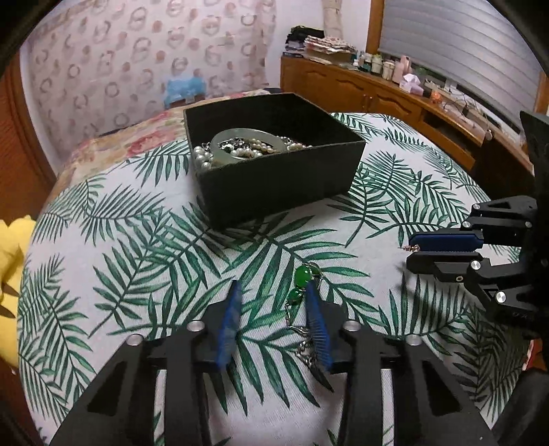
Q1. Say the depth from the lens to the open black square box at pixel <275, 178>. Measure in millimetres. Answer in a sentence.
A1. The range from the camera to the open black square box at pixel <275, 178> is 138 millimetres.

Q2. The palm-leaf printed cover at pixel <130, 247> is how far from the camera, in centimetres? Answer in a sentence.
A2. The distance from the camera to the palm-leaf printed cover at pixel <130, 247> is 14.3 centimetres.

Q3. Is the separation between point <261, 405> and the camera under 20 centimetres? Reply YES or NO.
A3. YES

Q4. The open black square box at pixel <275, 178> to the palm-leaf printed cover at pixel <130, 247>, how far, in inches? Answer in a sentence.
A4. The open black square box at pixel <275, 178> and the palm-leaf printed cover at pixel <130, 247> are 5.0 inches apart.

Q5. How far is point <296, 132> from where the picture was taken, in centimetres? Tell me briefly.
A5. Along the camera's viewing axis, point <296, 132> is 22.9 centimetres out.

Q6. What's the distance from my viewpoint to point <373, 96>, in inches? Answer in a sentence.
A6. In this image, the depth of point <373, 96> is roughly 41.0 inches.

